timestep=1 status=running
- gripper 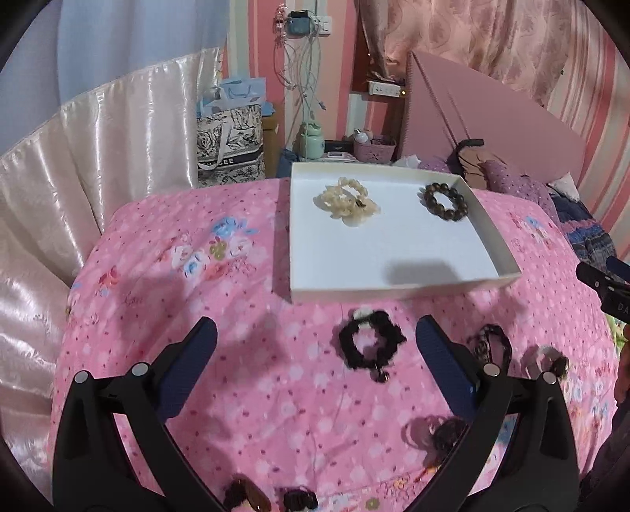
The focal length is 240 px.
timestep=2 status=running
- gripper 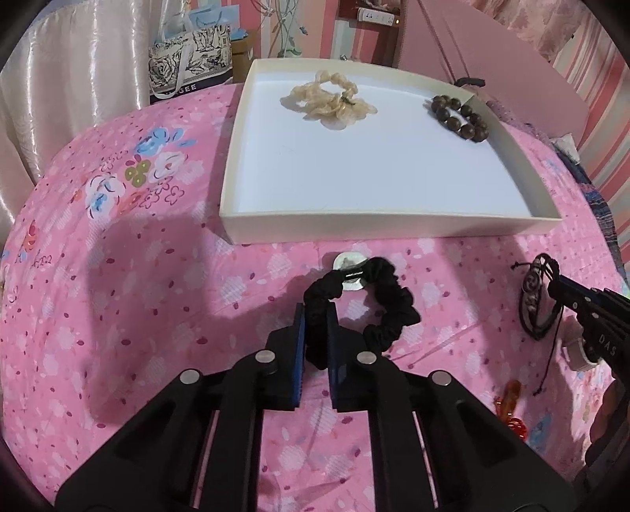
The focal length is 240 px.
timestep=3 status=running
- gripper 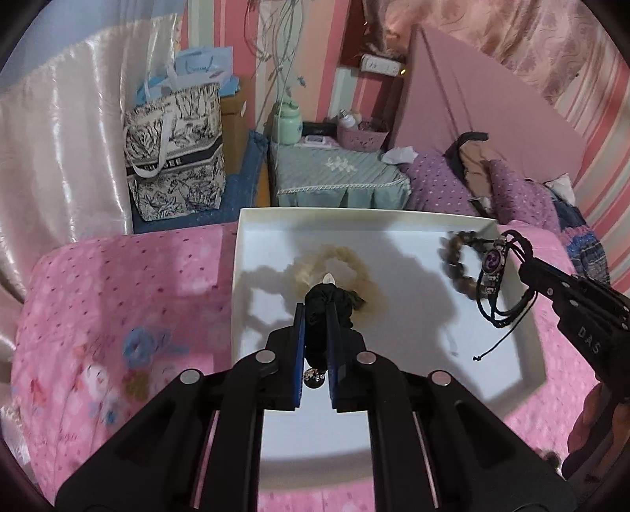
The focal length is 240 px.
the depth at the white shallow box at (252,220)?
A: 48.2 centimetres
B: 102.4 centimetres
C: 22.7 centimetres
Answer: C
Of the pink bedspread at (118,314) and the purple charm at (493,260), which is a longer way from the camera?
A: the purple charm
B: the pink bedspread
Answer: B
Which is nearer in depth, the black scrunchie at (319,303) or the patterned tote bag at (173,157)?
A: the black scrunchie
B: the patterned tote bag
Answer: A
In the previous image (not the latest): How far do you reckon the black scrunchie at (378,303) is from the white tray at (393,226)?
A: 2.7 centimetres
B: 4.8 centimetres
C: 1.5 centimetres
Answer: B
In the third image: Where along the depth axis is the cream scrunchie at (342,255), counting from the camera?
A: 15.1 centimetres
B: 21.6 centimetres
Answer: B
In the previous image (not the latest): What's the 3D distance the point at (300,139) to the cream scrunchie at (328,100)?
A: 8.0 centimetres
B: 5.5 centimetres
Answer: B
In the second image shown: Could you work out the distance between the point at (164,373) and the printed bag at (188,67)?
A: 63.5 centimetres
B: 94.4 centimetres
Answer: A
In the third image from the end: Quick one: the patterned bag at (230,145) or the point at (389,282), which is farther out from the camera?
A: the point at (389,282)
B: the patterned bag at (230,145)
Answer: B
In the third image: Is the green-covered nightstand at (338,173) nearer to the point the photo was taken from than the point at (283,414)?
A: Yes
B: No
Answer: B
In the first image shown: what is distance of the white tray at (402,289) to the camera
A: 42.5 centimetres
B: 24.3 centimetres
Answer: B
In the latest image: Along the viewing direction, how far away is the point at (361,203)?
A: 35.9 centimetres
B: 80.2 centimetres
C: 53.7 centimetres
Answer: B
